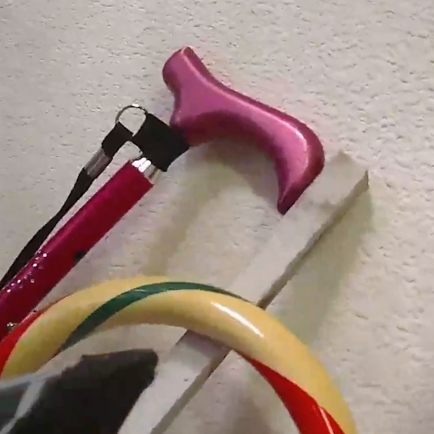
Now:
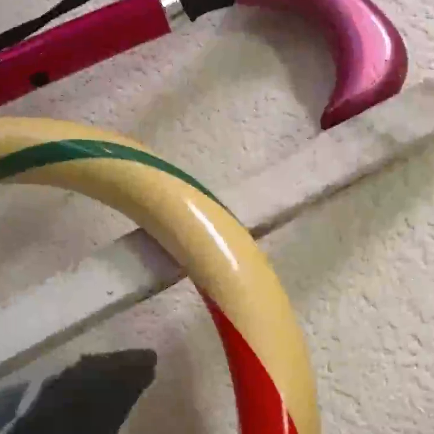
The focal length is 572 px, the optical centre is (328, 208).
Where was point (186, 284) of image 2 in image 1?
[233, 354]
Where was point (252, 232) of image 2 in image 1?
[262, 304]
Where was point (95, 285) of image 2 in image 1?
[174, 379]
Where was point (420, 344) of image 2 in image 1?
[405, 331]
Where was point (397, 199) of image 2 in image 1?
[352, 239]
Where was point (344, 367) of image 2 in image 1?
[362, 368]
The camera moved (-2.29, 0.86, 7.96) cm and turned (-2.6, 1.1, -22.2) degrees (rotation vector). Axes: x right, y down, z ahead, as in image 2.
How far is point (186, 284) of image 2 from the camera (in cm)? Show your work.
Same point in image 1: (233, 354)
Lens distortion: small
With the camera's turn undone = (233, 354) rotated by (2.6, -1.1, 22.2) degrees = (180, 279)
Shift in x = 180 − 186 = -6 px, too small to triangulate
Depth by eye ≈ 22.9 cm
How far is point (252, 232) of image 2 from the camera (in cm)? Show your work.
Same point in image 1: (262, 304)
Lens distortion: small
With the camera's turn undone = (262, 304) rotated by (2.6, -1.1, 22.2) degrees = (225, 244)
Shift in x = 225 − 252 = -27 px
Pixels from centre = 225 − 328 = -103 px
Depth = (focal length × move right − pixels from centre × move ahead) ÷ shift = (572 × (-2.29) − (-103) × 7.96) ÷ (-27) = (-1309.88 − (-819.88)) ÷ (-27) = -490 ÷ (-27) = 18.1 cm
